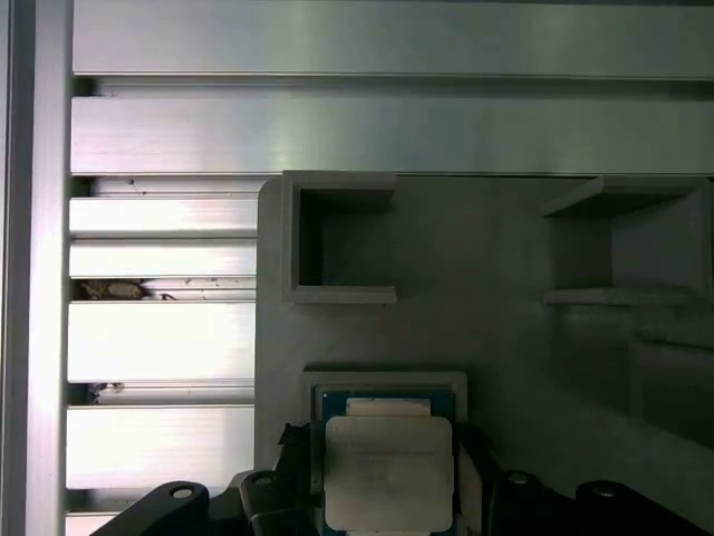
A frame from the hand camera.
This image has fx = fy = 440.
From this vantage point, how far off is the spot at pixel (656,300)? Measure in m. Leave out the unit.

0.129

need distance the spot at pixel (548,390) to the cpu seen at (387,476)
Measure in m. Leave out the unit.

0.070

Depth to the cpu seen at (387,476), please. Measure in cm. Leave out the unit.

14.2

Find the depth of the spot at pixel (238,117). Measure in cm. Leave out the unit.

17.1

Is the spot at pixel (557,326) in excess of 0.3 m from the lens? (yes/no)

No

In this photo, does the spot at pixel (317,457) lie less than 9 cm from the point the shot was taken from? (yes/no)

No

